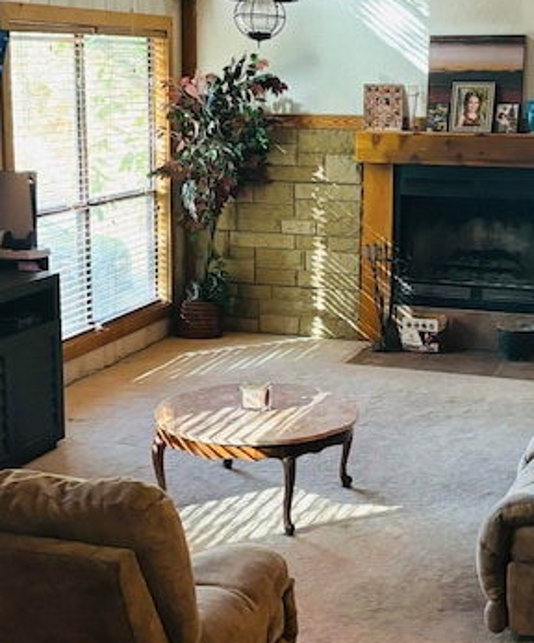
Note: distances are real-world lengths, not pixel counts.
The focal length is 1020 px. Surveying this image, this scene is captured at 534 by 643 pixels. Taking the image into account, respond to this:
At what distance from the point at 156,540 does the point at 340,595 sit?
1.66m

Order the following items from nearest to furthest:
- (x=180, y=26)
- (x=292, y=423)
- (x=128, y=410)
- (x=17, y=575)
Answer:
(x=17, y=575), (x=292, y=423), (x=128, y=410), (x=180, y=26)

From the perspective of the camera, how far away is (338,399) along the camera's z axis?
4.47 meters

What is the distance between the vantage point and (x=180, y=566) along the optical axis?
2.21m

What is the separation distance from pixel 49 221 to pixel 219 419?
83.3 inches

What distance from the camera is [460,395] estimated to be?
5.72 metres

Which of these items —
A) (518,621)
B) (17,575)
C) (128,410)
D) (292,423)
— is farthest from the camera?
(128,410)

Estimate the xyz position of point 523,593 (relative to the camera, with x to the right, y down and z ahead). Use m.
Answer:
(0.80, 0.84, 3.29)

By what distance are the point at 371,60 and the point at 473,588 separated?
385 cm

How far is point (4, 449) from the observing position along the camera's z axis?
15.6 ft

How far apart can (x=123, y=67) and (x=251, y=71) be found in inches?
32.7

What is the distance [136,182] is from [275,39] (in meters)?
1.33

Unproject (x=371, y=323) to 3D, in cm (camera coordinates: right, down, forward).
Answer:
(70, 1, 683)

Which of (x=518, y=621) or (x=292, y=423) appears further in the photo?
(x=292, y=423)

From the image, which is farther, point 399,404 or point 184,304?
point 184,304

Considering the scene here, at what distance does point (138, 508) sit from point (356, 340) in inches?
192

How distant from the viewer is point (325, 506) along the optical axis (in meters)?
4.36

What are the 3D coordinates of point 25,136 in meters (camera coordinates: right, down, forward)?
(-1.29, -0.99, 5.42)

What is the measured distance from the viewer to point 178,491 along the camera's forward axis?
4537 millimetres

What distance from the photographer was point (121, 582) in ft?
6.78

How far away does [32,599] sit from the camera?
7.04 ft

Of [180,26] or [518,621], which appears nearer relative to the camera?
[518,621]

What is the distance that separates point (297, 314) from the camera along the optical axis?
7.03 m
